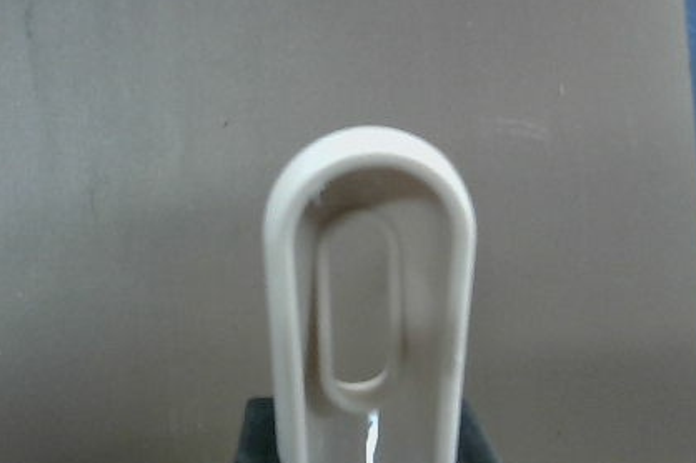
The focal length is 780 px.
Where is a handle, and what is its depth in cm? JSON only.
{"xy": [370, 332], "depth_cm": 21.9}
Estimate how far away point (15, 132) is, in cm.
21.7
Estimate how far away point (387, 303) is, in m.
0.219
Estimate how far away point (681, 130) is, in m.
0.220
